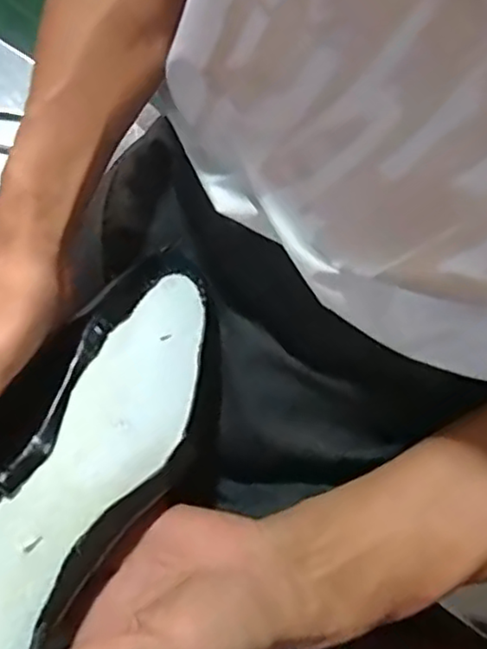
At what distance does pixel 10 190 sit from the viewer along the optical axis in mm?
321

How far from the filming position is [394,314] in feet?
1.24

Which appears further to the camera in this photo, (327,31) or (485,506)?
(485,506)

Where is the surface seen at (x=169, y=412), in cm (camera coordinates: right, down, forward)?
(-4.3, 4.7, 36.7)

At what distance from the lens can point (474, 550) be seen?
1.202 ft

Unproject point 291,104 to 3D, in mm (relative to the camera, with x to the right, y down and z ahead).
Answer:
(23, -114, 336)

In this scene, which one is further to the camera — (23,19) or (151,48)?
(23,19)

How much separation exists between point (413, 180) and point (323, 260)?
0.07m

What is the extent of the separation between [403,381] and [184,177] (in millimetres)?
188

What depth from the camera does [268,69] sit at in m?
0.32

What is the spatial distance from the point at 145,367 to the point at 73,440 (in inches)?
2.32

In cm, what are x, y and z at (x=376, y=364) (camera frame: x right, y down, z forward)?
(7.6, 2.1, 42.4)

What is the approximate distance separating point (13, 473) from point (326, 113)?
235 mm

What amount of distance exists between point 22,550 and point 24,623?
0.099 feet

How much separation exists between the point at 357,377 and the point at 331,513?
0.286 feet

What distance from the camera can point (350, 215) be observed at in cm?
34.8

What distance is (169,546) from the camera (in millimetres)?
358

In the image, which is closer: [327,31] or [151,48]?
[327,31]

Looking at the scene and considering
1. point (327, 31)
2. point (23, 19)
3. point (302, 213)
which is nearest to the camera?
point (327, 31)

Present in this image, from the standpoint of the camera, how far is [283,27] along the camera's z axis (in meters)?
0.29

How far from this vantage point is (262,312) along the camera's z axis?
42.9 centimetres

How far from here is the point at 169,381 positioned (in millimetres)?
374

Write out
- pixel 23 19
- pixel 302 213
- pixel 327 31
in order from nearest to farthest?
pixel 327 31 → pixel 302 213 → pixel 23 19
